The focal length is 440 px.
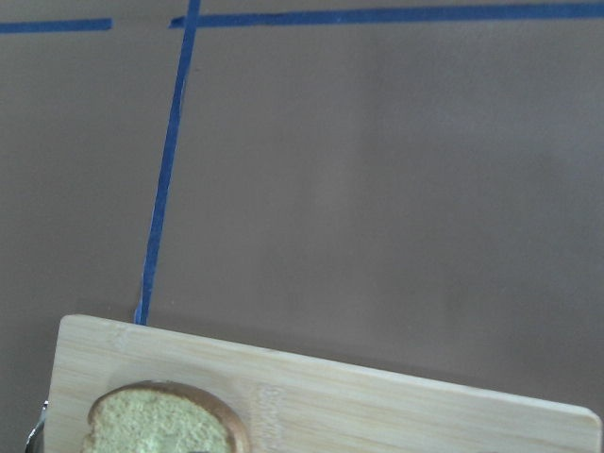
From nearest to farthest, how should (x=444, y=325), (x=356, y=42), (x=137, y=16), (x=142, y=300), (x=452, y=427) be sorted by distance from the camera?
(x=452, y=427), (x=444, y=325), (x=356, y=42), (x=142, y=300), (x=137, y=16)

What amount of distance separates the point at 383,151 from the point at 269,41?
0.117m

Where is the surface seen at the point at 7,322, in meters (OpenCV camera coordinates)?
(-0.239, 0.078, 0.350)

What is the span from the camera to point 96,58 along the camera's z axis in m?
0.355

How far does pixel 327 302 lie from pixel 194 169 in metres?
0.136

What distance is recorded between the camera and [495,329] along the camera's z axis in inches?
9.92

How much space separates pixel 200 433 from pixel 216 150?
0.186 metres

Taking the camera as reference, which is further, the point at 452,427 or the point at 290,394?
the point at 290,394

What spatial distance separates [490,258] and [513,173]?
5.2 centimetres

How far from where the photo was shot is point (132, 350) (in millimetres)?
297

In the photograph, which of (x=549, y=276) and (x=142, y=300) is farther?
(x=142, y=300)

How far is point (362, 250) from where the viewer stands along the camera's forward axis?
0.278 m

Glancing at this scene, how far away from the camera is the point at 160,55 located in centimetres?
33.7

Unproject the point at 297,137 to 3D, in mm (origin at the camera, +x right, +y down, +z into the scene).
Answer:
(-4, -60, 299)

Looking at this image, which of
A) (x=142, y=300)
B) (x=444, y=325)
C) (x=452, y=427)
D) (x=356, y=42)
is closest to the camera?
(x=452, y=427)

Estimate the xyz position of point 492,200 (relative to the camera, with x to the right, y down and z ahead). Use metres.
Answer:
(0.113, -0.015, 0.260)

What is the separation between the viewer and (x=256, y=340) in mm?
290

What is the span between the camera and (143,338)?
29.6 cm

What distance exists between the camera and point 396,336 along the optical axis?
0.266 m

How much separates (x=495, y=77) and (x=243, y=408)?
25.6cm

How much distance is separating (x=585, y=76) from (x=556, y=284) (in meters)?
0.122

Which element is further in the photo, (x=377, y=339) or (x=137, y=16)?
(x=137, y=16)

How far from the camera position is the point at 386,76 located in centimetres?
28.6
